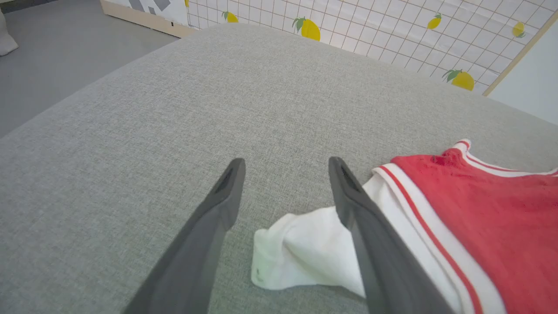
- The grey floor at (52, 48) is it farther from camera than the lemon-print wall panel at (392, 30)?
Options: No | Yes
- Yes
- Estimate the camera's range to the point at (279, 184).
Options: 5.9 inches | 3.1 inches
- 5.9 inches
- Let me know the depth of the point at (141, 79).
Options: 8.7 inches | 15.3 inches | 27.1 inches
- 8.7 inches
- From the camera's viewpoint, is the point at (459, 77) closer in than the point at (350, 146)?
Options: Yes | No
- No
